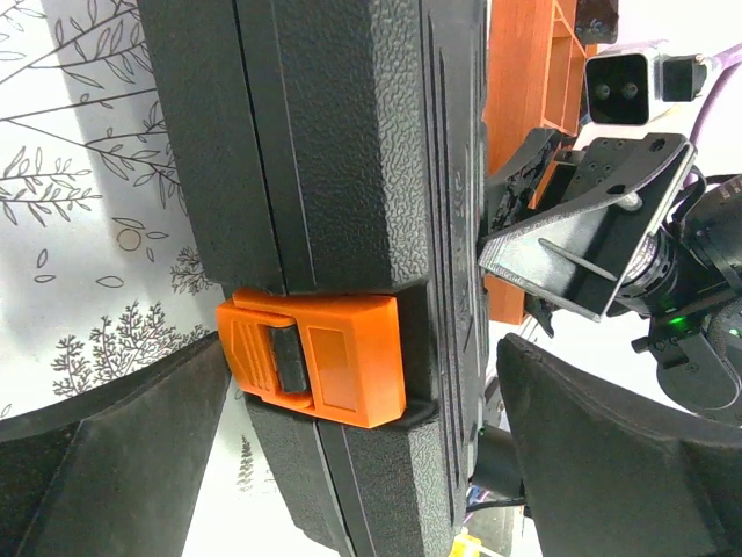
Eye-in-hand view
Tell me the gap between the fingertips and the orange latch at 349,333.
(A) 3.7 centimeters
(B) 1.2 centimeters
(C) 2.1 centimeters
A
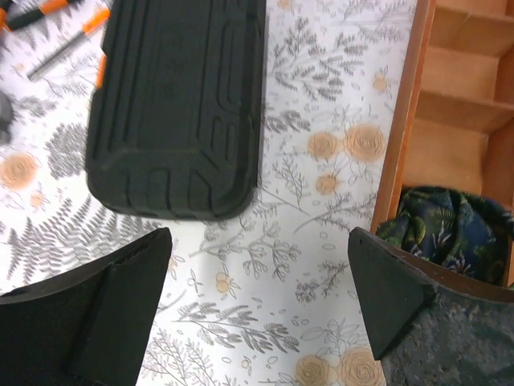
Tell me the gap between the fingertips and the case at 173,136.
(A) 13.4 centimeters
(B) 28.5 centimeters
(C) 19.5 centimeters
A
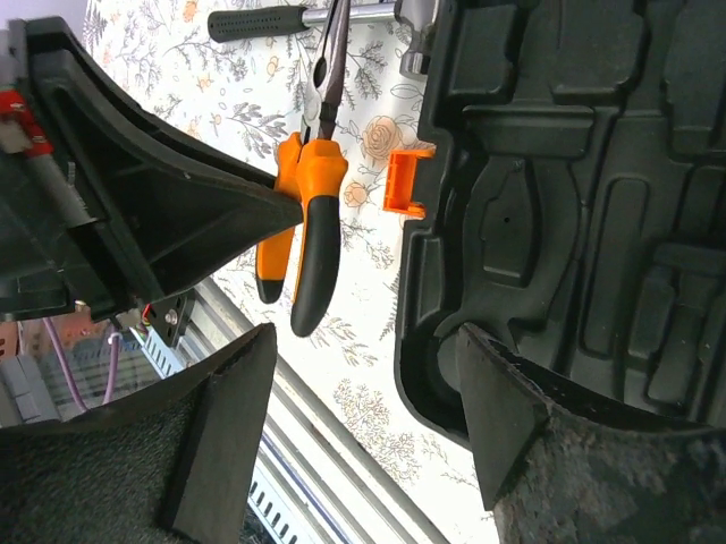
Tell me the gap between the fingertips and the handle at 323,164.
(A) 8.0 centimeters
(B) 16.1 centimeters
A
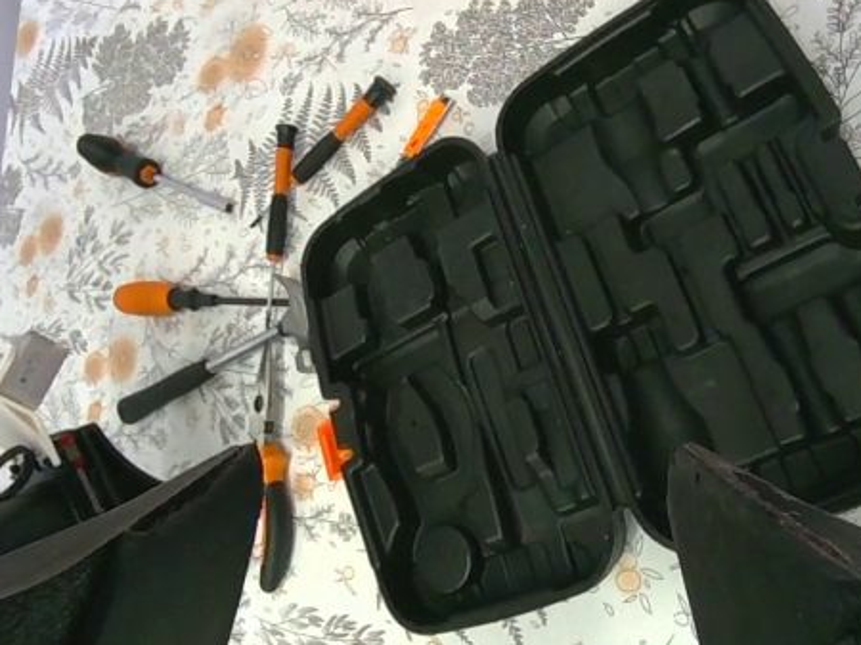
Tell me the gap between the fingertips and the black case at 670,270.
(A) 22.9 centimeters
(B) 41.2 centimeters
A
